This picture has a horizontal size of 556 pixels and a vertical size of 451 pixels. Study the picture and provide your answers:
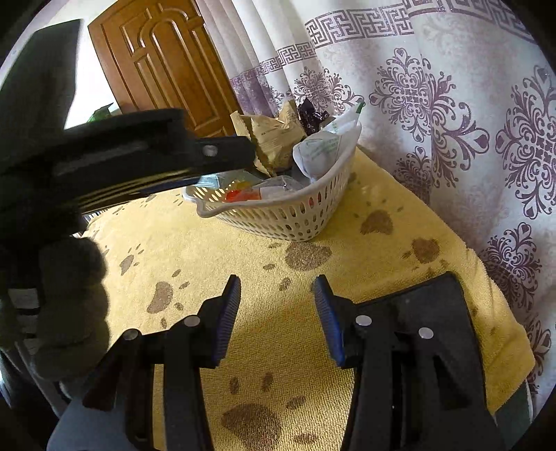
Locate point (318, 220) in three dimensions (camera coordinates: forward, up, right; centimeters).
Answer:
(16.5, 0.5, 3.3)

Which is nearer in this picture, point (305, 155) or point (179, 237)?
point (305, 155)

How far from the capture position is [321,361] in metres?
0.114

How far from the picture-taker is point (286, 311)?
152mm

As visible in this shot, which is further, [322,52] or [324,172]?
[322,52]

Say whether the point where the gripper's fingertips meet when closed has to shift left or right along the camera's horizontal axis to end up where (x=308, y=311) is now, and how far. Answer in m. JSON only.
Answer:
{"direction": "right", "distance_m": 0.022}

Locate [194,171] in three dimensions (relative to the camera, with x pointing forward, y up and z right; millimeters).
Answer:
(91, 25, -38)

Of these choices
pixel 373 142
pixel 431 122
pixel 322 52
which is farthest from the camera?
pixel 373 142

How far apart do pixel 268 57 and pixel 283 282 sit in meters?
0.721

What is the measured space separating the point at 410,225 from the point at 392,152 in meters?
0.220

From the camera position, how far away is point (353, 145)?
0.153 metres

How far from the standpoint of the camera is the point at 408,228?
0.145 metres

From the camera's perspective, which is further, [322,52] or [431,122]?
[322,52]

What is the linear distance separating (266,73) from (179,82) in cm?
83.8

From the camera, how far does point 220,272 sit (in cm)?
20.4

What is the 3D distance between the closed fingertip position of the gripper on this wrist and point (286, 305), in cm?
3.5

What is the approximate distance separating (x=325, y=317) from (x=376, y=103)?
0.301 meters

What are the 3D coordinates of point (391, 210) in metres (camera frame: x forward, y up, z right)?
(0.166, 0.014, 0.099)

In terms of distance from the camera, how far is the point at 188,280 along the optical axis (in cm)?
21.1

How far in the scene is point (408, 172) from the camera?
31.6 cm

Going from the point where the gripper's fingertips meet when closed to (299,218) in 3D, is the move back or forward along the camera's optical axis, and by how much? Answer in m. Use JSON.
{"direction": "forward", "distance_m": 0.023}

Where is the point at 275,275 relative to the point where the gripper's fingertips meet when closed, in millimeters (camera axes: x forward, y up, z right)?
(51, -5, -2)

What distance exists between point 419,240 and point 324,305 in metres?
0.095

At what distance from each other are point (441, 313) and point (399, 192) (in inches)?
4.72

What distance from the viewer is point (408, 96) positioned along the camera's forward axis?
0.739 feet

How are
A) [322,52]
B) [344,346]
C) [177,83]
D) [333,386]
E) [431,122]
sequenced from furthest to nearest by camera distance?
[177,83] > [322,52] > [431,122] > [333,386] > [344,346]

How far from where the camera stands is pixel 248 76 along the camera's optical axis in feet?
2.664
